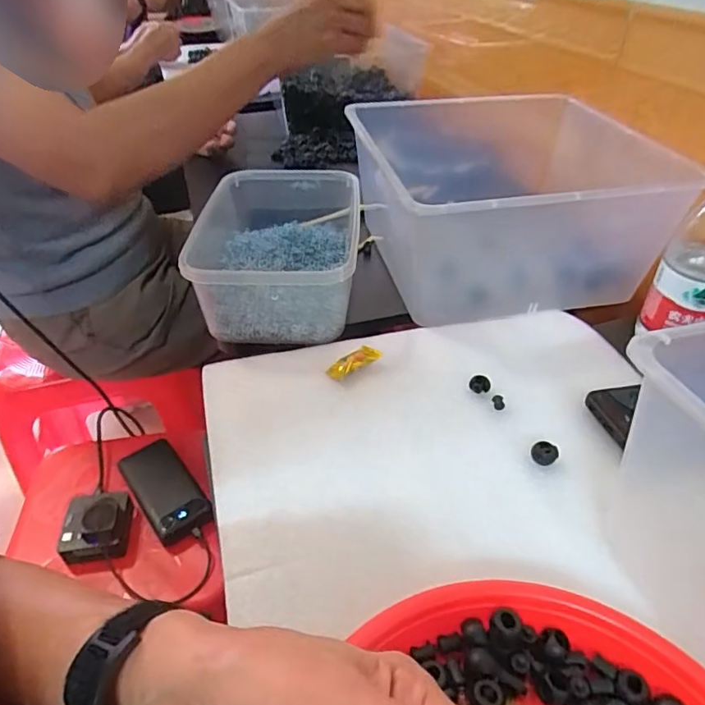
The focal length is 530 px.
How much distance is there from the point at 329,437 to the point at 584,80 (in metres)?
0.589

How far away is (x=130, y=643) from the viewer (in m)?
0.214

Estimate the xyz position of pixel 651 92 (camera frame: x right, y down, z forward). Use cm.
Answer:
(32.6, -28.4, 57.7)

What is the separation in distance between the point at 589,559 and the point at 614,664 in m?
0.067

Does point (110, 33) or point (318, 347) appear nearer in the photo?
point (318, 347)

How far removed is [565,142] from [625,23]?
0.480ft

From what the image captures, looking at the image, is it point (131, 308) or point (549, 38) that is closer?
point (549, 38)

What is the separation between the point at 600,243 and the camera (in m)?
0.572

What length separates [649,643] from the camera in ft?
0.914

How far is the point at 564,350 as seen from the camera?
1.626 feet

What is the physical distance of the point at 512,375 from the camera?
47.2 cm

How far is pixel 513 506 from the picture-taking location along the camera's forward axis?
372mm

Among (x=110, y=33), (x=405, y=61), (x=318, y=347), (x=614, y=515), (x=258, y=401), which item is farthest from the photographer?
(x=110, y=33)

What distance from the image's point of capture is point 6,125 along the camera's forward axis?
22.69 inches

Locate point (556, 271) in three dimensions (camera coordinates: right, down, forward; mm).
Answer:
(238, -95, 617)

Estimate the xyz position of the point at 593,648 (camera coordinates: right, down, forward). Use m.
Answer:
(0.131, 0.161, 0.288)

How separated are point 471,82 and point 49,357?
2.689ft

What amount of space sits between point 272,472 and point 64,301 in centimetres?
54.4

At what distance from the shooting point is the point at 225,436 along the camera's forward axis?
1.386 ft

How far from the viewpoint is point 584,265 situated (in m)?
0.596

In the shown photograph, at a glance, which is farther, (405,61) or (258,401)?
(405,61)

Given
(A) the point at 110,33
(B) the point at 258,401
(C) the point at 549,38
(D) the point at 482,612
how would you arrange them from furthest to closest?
(A) the point at 110,33 > (C) the point at 549,38 > (B) the point at 258,401 > (D) the point at 482,612

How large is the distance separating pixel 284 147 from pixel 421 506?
2.262ft
